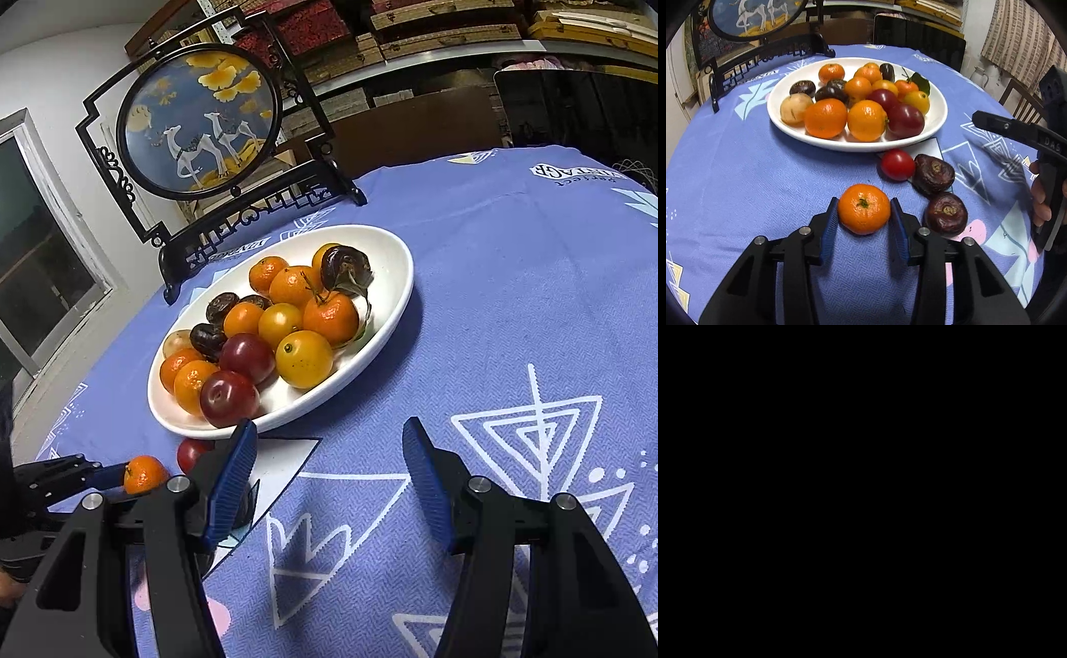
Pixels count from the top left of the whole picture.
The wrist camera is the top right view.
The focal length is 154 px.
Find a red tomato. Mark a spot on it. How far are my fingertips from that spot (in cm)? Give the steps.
Where the fingertips would meet: pixel (864, 204), depth ≈ 13.1 cm
Red tomato: pixel (897, 164), depth ≈ 13.0 cm
Ahead = object depth - fingertip depth = 13.0 - 13.1 = -0.1 cm
Right of the fingertips ≈ 2.8 cm
Down from the fingertips ≈ -3.5 cm
Distance = sqrt(ahead^2 + right^2 + down^2) = sqrt((-0.1)^2 + 2.8^2 + (-3.5)^2) = 4.5 cm
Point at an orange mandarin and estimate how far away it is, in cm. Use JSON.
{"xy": [864, 209], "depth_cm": 9.9}
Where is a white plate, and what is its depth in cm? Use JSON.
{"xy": [937, 113], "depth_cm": 18.0}
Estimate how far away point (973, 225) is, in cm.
11.7
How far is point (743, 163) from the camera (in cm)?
14.2
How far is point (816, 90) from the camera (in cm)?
22.5
